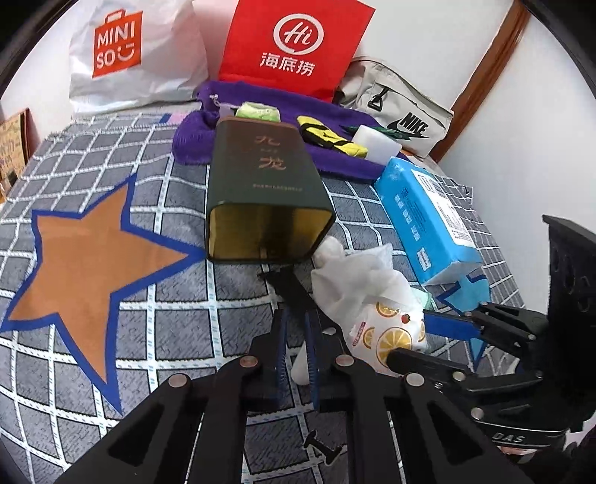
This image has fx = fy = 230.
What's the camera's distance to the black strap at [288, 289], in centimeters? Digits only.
16.7
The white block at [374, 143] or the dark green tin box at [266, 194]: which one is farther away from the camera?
white block
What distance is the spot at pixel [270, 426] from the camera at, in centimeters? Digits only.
11.0
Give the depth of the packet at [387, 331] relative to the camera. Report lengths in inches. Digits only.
5.6
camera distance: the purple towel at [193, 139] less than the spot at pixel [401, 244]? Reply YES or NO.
YES
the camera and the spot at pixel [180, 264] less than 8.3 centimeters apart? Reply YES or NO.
NO
